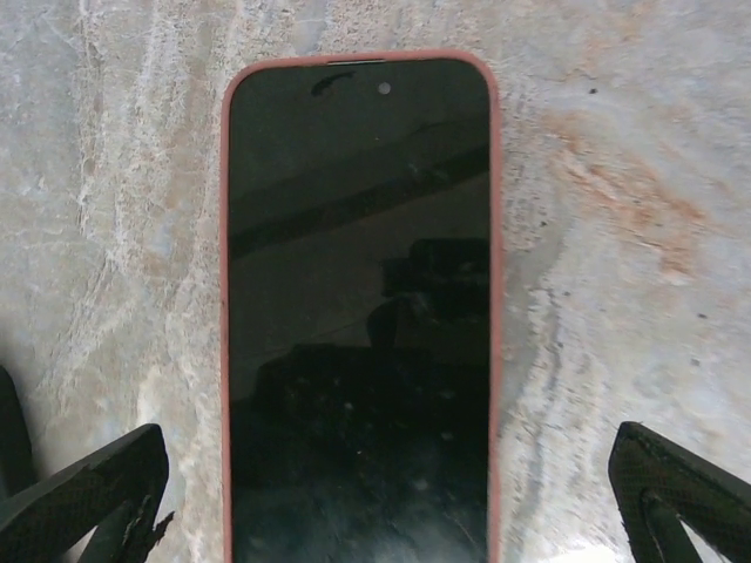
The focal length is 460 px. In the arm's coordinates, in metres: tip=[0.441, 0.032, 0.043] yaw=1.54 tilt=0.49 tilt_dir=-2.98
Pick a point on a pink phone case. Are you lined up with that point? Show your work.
Pink phone case: at (444, 53)
Where the gripper would land: (398, 419)
Offset right in the picture ≈ 0.012 m
Offset up in the picture ≈ 0.093 m
Picture right, in the arm's axes = (cos(yaw), sin(yaw)) = (cos(1.54), sin(1.54)) = (0.031, 1.000)
Picture up, in the arm's axes = (-sin(yaw), cos(yaw)) = (-1.000, 0.031)
Move = offset right × picture right + offset up × picture up = 0.012 × (0.031, 1.000) + 0.093 × (-1.000, 0.031) = (-0.093, 0.015) m
New position = tip + move = (0.441, 0.032) + (-0.093, 0.015) = (0.348, 0.047) m
Distance to move = √((-0.093)² + 0.015²) = 0.094 m
Lined up (within 0.02 m)? 0.094 ≥ 0.02, so no
